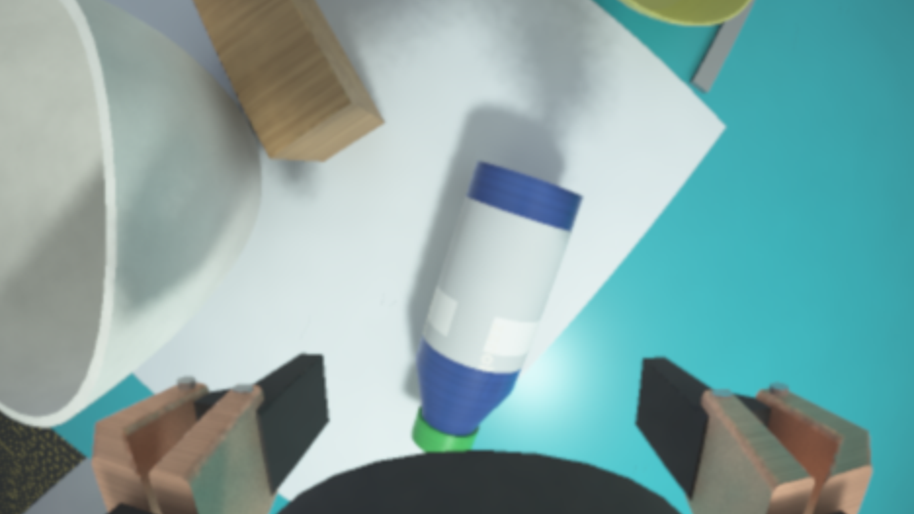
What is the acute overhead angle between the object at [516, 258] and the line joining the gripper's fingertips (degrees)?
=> 73 degrees
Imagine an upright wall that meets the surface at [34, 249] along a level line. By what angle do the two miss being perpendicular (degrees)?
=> 81 degrees
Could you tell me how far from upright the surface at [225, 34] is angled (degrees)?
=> 90 degrees
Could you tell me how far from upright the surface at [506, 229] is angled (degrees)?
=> 77 degrees
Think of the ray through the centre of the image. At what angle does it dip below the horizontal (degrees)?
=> 80 degrees
